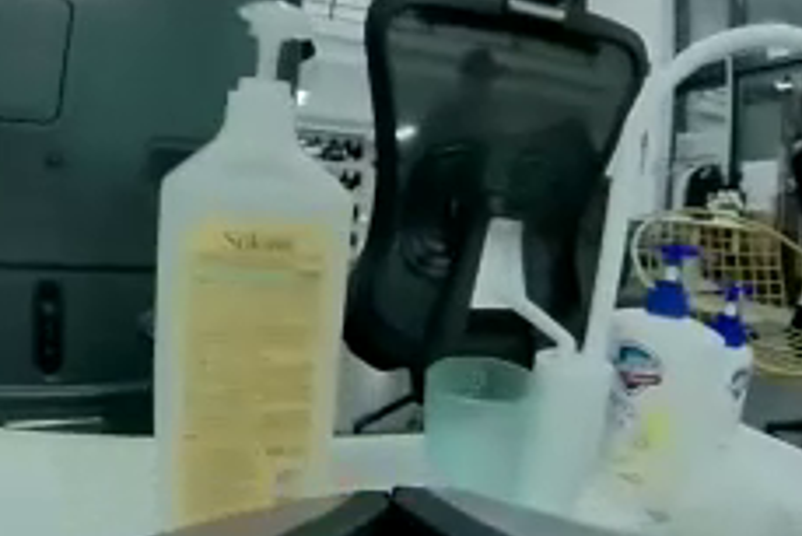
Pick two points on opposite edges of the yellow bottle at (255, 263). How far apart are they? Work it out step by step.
Actual size ≈ 9.2 cm
Edges: (160, 259), (349, 267)
Size in the image = sqrt((349 - 160)^2 + (267 - 259)^2) = 189 px
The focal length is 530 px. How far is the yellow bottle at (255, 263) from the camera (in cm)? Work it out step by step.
Depth = focal length * actual size / size in the image = 530 * 9.2 / 189 = 25.8 cm
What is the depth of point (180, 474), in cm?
24.7
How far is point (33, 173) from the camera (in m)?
0.423
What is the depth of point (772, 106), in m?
4.580
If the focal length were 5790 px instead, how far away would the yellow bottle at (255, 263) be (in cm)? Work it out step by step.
Depth = focal length * actual size / size in the image = 5790 * 9.2 / 189 = 281.8 cm
